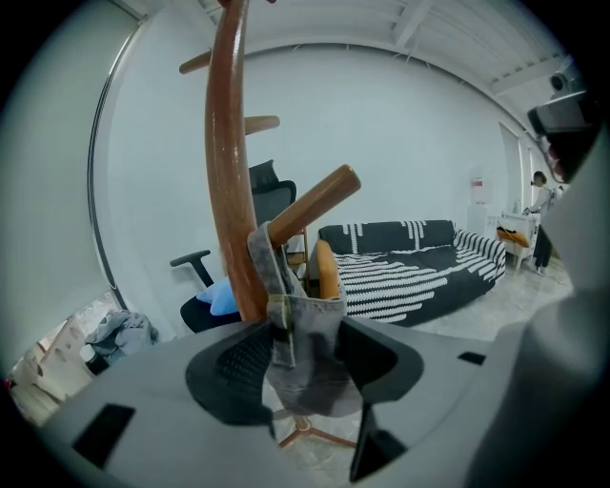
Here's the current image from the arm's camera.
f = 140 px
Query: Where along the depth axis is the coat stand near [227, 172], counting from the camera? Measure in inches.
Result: In camera coordinates, the coat stand near [227, 172] has a depth of 3.3 inches.
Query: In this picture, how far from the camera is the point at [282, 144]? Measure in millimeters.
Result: The point at [282, 144] sits 1199 millimeters from the camera.
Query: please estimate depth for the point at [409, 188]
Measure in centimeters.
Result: Along the camera's viewing axis, the point at [409, 188] is 123.0 centimeters out.
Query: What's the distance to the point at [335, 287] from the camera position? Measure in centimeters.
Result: Seen from the camera, the point at [335, 287] lies at a depth of 81.5 centimeters.
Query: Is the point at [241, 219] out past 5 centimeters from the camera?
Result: yes
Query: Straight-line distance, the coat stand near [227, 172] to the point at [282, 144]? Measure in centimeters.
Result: The coat stand near [227, 172] and the point at [282, 144] sit about 145.3 centimeters from each other.
